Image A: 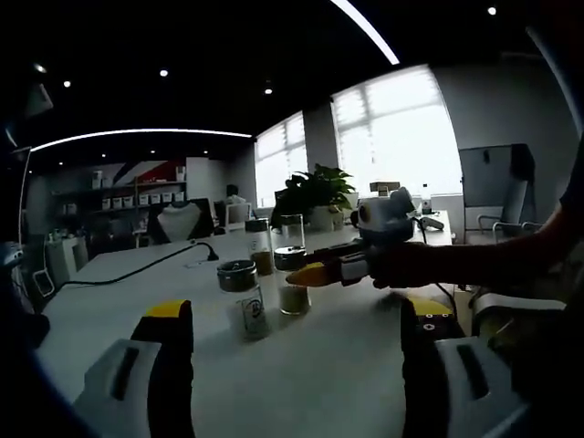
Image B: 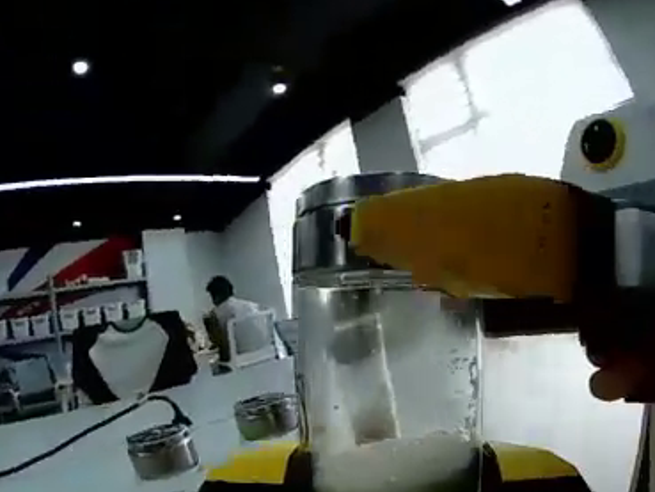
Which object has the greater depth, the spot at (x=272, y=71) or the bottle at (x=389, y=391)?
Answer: The farther one is the spot at (x=272, y=71).
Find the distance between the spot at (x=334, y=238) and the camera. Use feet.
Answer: 0.3 feet.
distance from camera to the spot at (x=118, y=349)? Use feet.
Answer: Depth: 3.6 feet.
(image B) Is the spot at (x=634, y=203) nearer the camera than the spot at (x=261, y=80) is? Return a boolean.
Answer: true
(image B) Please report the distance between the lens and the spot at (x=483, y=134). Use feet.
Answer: I'd say 7.9 feet.
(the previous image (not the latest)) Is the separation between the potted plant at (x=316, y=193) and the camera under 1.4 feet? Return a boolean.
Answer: false
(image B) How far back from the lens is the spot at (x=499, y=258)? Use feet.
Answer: Its depth is about 0.2 feet.
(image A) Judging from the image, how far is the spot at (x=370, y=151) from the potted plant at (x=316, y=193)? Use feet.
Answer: Somewhere around 5.8 feet.
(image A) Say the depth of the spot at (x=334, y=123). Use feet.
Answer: The spot at (x=334, y=123) sits about 8.8 feet away.
